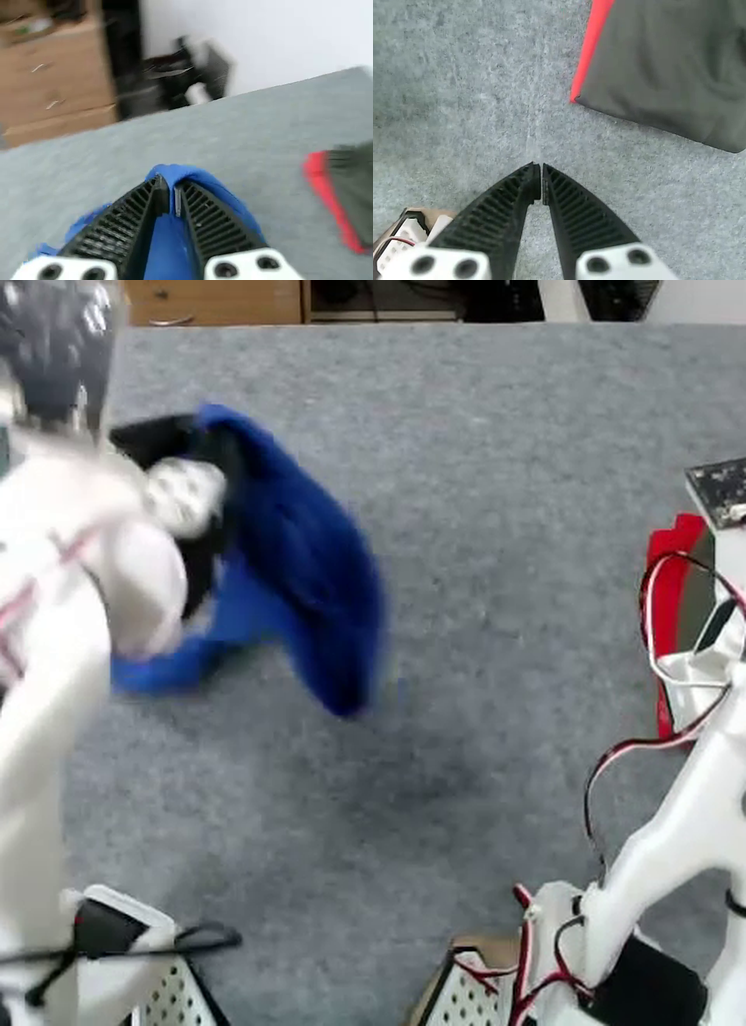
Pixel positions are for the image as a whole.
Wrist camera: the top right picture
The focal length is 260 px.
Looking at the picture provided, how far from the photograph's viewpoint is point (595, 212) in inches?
3.88

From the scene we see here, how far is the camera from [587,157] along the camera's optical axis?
0.898 feet

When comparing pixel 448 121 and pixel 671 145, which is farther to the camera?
pixel 671 145

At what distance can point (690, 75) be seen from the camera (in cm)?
22.8

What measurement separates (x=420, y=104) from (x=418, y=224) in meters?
0.119

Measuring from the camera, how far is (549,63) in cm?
24.5

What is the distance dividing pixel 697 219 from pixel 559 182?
26.1 cm

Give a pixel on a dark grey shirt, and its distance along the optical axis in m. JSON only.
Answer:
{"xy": [664, 64], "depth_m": 0.227}

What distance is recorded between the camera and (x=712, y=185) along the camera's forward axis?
302 millimetres

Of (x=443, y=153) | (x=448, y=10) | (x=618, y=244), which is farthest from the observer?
(x=443, y=153)

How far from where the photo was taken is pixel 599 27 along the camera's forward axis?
0.230m

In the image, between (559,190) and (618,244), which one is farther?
(559,190)

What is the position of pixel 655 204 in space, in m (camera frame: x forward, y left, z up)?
(0.299, -0.112, -0.075)

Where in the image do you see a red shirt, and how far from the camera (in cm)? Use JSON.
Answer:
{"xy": [591, 40], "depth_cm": 23.4}

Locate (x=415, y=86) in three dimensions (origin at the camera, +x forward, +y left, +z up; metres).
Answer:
(0.235, 0.124, 0.045)

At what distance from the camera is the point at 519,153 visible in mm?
262

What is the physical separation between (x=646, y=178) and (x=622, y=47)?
5.66 inches

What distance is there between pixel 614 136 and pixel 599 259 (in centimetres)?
20.6

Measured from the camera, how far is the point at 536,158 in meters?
0.266
